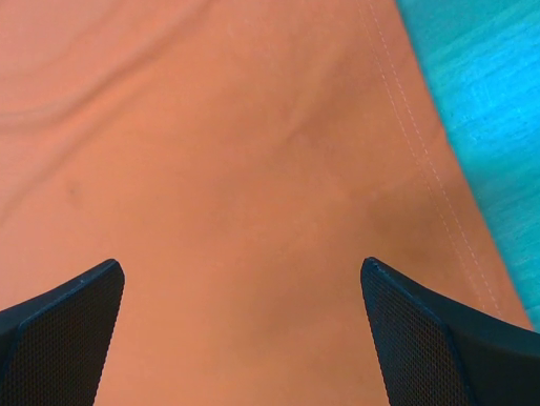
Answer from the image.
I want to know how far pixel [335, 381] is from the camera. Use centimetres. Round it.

Depth: 25 cm.

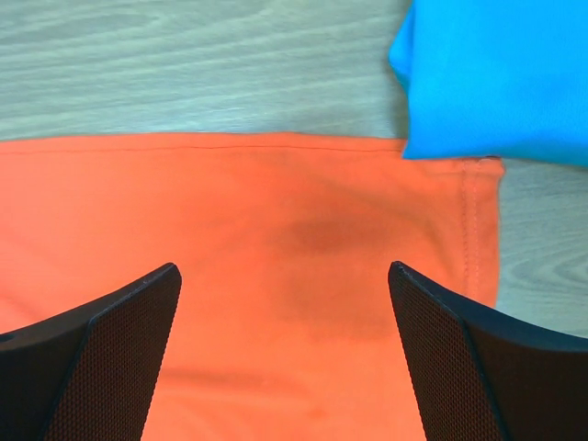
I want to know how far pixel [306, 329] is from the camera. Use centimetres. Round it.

Depth: 23 cm.

